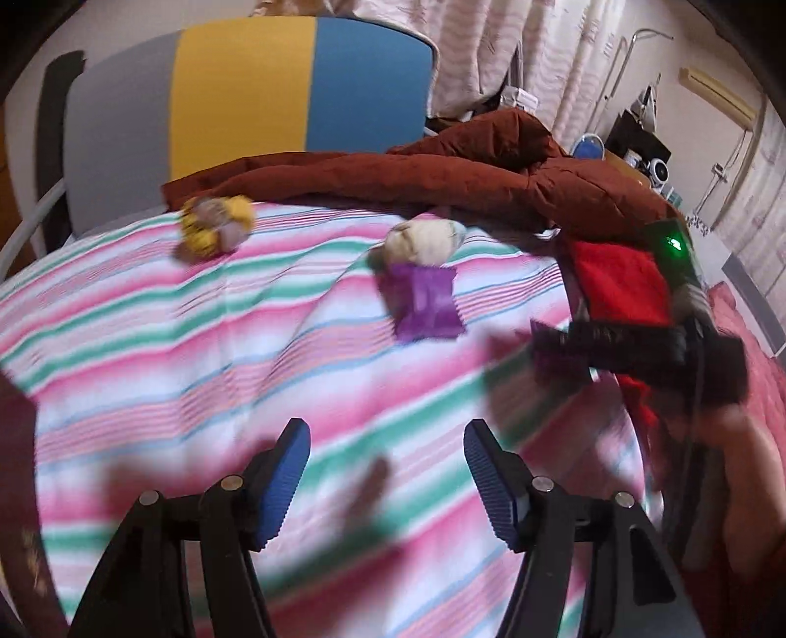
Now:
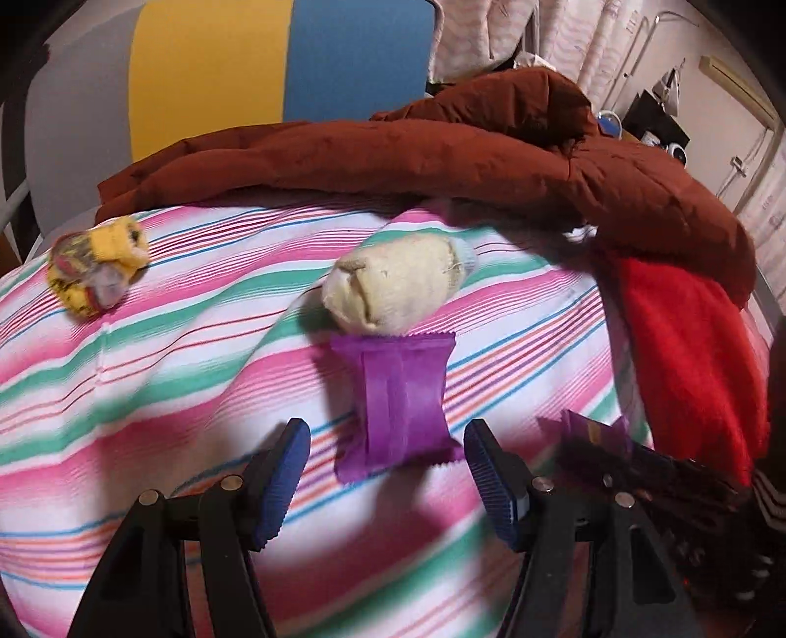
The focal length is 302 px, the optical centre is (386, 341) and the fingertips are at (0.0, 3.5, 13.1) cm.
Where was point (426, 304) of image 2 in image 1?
[439, 251]
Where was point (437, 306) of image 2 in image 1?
[446, 256]
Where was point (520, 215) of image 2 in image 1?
[498, 218]
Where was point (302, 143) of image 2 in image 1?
[357, 166]
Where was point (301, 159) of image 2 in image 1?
[357, 176]
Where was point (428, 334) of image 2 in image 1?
[441, 269]
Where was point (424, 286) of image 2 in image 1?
[437, 241]
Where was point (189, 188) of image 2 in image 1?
[273, 189]
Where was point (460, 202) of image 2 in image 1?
[455, 209]
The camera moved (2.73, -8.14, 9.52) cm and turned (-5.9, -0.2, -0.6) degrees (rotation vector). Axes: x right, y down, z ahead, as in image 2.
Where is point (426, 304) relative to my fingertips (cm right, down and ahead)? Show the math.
In image 1: (439, 251)
Lens distortion: too large to triangulate
Estimated depth ≈ 13.3 cm
Right of the camera = (x − centre x) × depth / focal length = (426 − 386) × 13.3 / 302 = 1.8 cm
Down from the camera = (y − centre y) × depth / focal length = (304 − 341) × 13.3 / 302 = -1.6 cm
Offset = (right, down, depth) − fingertips = (1.8, -1.6, 13.3) − (0.0, 3.5, 13.1) = (1.8, -5.1, 0.2) cm
Between the fingers? no
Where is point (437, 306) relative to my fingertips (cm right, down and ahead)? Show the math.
In image 1: (446, 256)
Lens distortion: too large to triangulate
Estimated depth ≈ 14.2 cm
Right of the camera = (x − centre x) × depth / focal length = (437 − 386) × 14.2 / 302 = 2.4 cm
Down from the camera = (y − centre y) × depth / focal length = (306 − 341) × 14.2 / 302 = -1.6 cm
Offset = (right, down, depth) − fingertips = (2.4, -1.6, 14.2) − (0.0, 3.5, 13.1) = (2.4, -5.1, 1.1) cm
Between the fingers? no
